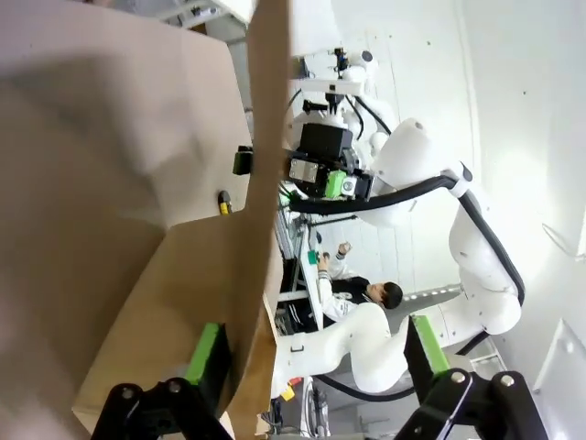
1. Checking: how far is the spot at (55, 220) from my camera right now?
~18.8 centimeters
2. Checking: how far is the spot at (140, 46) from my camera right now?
~31.7 centimeters
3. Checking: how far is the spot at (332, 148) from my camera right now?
~37.3 centimeters
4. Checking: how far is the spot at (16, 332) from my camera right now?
~13.8 centimeters
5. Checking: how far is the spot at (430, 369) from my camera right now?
~9.9 centimeters
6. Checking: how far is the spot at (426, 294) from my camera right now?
~384.9 centimeters
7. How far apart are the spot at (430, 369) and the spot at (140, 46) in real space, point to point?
~40.4 centimeters
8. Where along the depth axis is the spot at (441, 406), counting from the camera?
~7.7 centimeters
